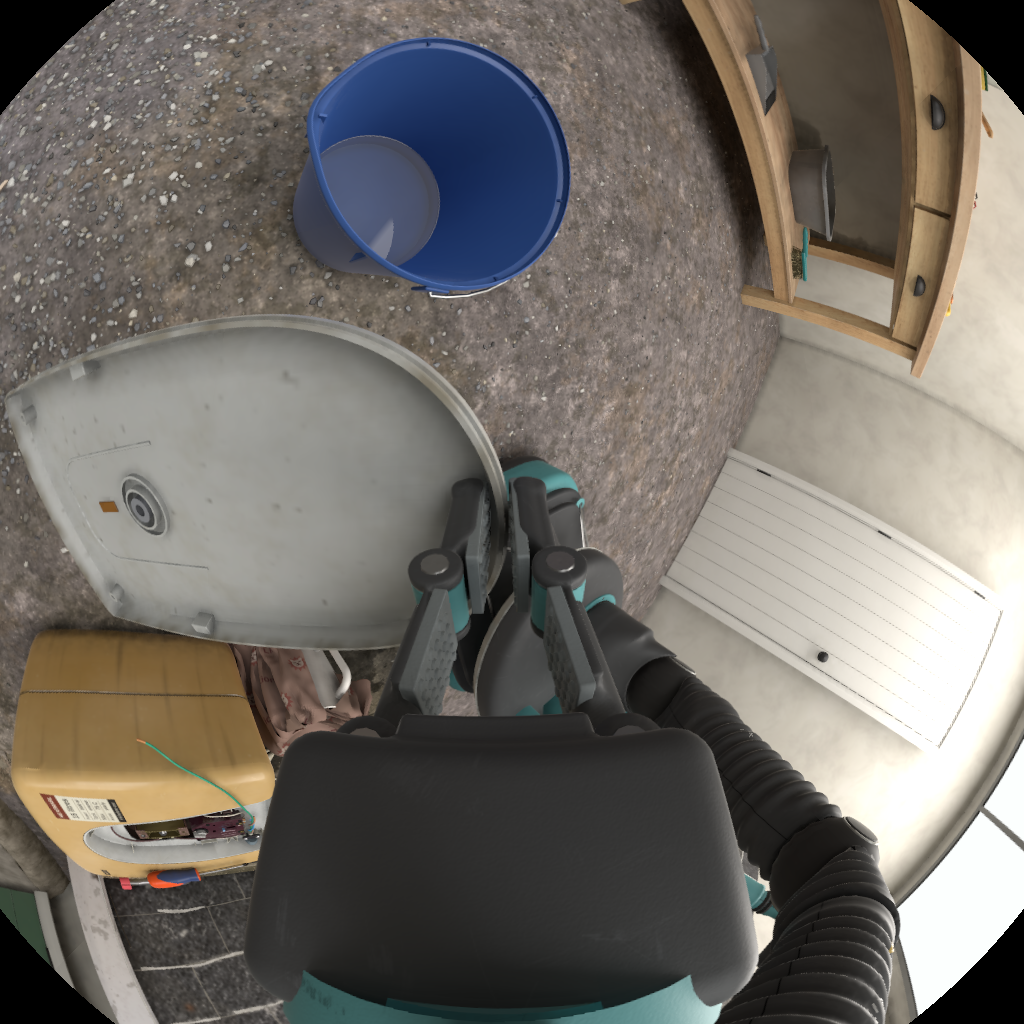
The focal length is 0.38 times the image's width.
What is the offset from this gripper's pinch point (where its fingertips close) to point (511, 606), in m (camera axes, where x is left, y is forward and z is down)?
(-0.004, 0.422, 0.132)

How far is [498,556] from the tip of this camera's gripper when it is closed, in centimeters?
1.3

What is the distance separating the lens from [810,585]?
1580 mm

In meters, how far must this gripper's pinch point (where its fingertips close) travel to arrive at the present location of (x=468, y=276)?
0.330

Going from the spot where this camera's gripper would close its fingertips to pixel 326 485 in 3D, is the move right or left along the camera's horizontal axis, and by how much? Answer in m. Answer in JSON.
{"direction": "left", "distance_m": 0.070}

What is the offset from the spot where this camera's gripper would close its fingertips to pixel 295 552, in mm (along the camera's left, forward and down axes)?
(98, 29, 14)

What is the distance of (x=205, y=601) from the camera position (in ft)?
0.631

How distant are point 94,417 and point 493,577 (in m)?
0.231

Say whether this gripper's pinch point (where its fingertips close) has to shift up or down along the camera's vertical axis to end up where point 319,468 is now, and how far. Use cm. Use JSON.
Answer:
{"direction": "up", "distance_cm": 2.3}

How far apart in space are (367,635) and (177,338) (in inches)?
6.48

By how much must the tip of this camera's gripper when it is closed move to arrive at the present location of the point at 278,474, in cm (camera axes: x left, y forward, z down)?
(9.2, 0.5, -2.1)

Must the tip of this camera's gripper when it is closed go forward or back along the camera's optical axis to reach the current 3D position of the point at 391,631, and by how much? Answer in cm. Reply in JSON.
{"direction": "forward", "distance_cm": 4.8}

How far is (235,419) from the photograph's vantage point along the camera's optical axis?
12.6 centimetres

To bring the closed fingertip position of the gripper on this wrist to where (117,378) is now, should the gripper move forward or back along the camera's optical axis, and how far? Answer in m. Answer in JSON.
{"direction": "back", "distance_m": 0.028}

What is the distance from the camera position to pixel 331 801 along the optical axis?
0.131 ft

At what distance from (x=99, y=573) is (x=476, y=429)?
0.333m

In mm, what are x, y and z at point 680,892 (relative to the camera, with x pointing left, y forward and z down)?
(-21, 29, 47)

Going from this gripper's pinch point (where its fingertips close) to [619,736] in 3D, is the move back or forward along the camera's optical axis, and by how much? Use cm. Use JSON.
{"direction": "back", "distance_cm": 8.4}

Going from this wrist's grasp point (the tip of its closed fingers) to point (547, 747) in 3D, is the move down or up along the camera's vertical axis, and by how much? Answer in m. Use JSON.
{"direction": "down", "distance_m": 0.029}

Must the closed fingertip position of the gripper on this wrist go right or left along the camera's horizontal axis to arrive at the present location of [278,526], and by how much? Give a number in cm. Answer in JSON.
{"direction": "left", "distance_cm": 10.2}
